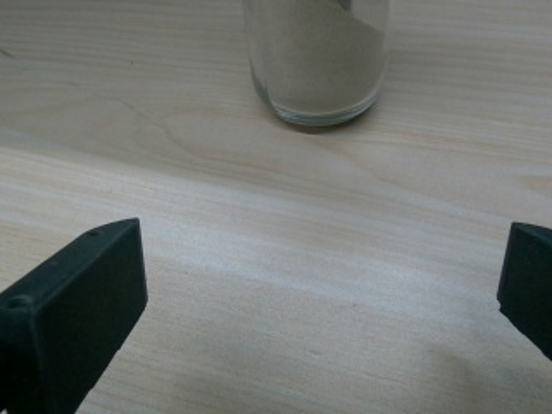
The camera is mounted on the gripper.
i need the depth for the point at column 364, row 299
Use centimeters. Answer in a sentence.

The point at column 364, row 299 has a depth from the camera of 15.8 centimeters.

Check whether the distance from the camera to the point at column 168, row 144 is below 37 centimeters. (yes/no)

yes

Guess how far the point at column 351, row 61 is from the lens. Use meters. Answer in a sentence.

In camera coordinates, the point at column 351, row 61 has a depth of 0.191 meters.

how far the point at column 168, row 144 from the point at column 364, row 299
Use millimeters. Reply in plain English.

Straight-line distance, the point at column 168, row 144 to the point at column 364, row 299: 142 millimeters.

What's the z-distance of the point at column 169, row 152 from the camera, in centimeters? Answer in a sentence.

Seen from the camera, the point at column 169, row 152 lies at a depth of 21.8 centimeters.

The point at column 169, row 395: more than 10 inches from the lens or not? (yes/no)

no

